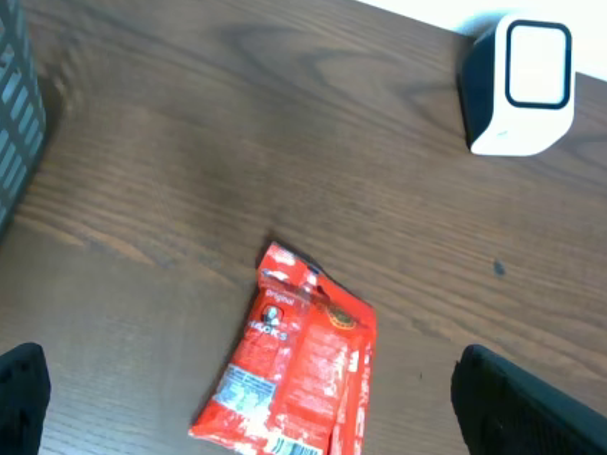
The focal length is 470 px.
> What translation, sideways and vertical only, points the jaws at the red snack packet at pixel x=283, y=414?
right: 28 mm; down: 232 mm
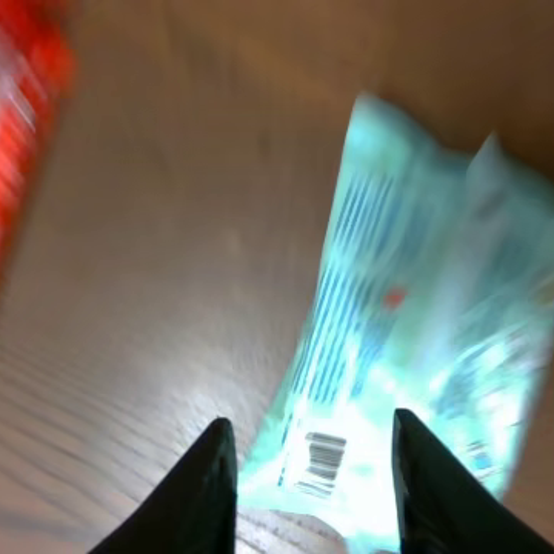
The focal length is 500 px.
> What translation, sideways and vertical only, points the jaws at the mint-green packet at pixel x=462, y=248?
right: 52 mm; up: 11 mm
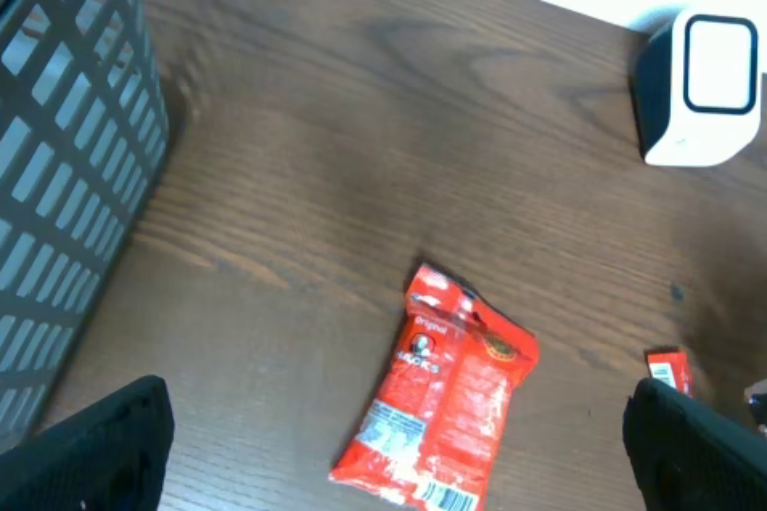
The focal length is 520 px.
> What translation, sideways and vertical only, points the jaws at the red snack packet at pixel x=417, y=460?
right: 16 mm; down: 234 mm
